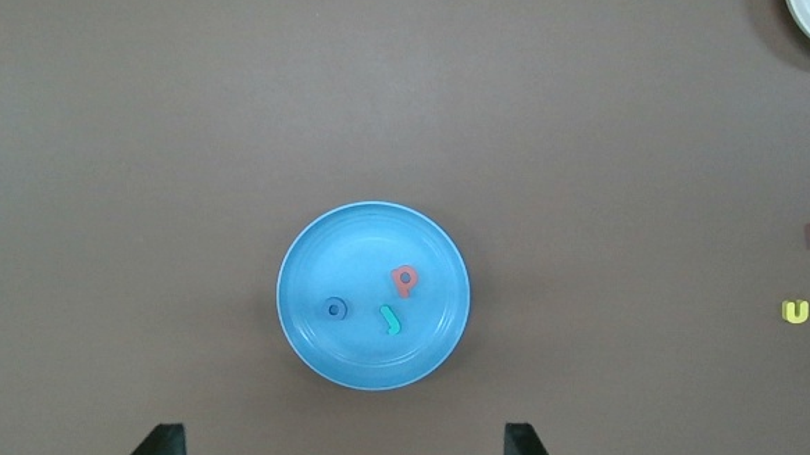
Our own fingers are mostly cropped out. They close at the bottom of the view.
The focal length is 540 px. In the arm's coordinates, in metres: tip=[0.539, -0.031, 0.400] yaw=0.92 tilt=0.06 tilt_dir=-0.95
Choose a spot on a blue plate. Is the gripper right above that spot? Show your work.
Blue plate: pixel (364, 247)
Spot straight below the gripper: (377, 237)
Offset right in the image ≈ -0.014 m
Offset up in the image ≈ -0.011 m
Image right, in the arm's axes = (cos(yaw), sin(yaw)) = (cos(0.92), sin(0.92)) = (0.606, 0.796)
Image up, in the arm's axes = (-sin(yaw), cos(yaw)) = (-0.796, 0.606)
Move = offset right · image right + offset up · image up = -0.014 · (0.606, 0.796) + (-0.011) · (-0.796, 0.606) = (0.000, -0.018) m
Goal = tip + move = (0.539, -0.031) + (0.000, -0.018) = (0.539, -0.049) m
Distance to move = √(0.000² + (-0.018)²) = 0.018 m
Lined up (within 0.02 m)? 0.018 < 0.02, so yes
